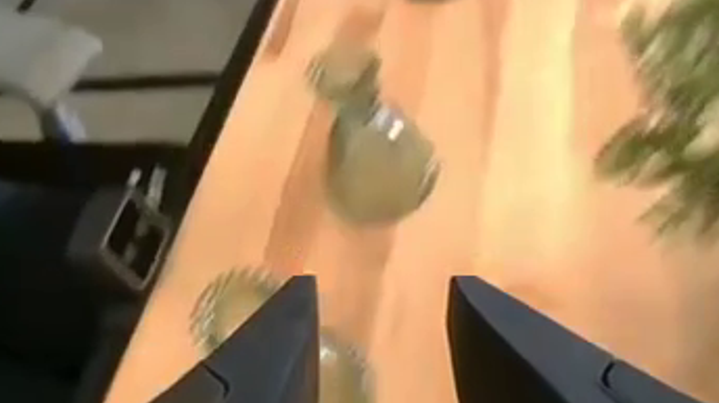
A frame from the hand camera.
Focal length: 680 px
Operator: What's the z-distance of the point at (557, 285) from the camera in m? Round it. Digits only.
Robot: 0.34
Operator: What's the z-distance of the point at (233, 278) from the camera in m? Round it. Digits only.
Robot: 0.39
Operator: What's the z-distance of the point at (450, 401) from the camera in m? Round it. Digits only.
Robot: 0.32
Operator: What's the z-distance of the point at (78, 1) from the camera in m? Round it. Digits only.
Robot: 2.16
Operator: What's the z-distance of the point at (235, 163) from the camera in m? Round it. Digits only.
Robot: 0.45
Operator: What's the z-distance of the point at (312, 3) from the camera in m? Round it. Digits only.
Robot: 0.54
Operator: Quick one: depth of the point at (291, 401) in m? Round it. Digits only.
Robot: 0.07
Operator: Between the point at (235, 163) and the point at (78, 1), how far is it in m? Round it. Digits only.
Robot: 2.00
